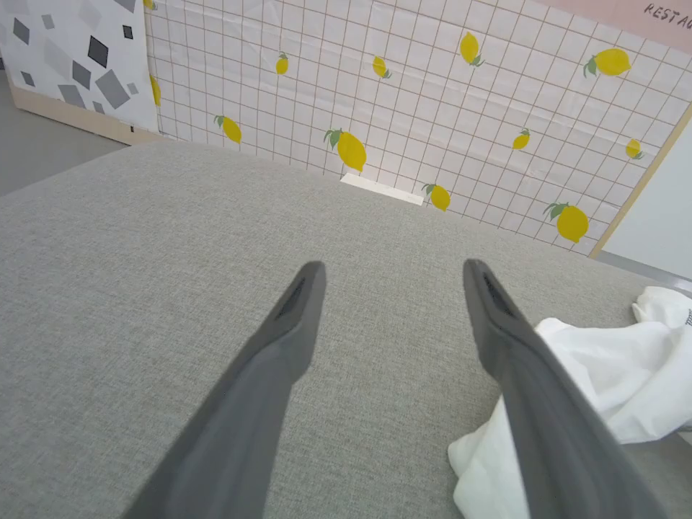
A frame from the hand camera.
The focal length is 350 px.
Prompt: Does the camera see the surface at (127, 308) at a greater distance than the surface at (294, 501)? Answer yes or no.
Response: Yes

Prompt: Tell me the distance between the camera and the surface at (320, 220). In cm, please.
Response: 33.1 centimeters

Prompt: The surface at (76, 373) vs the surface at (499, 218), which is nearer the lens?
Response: The surface at (76, 373)

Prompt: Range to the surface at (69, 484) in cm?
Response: 15.3 centimeters

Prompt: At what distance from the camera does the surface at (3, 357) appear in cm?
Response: 19.2 centimeters

